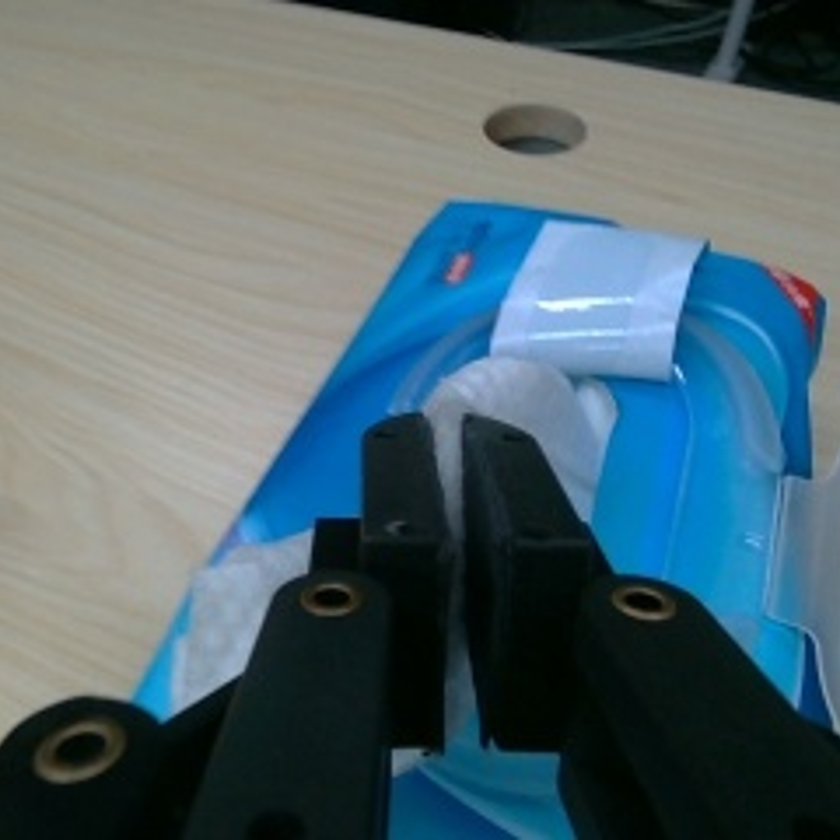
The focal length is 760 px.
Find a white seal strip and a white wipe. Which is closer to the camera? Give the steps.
White seal strip: pixel (596, 299), depth ≈ 16.1 cm
White wipe: pixel (509, 411), depth ≈ 11.2 cm
Comparison: 11.2 < 16.1
Closer: white wipe
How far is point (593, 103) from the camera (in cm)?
38.5
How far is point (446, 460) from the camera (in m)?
0.10
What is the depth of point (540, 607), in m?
0.07
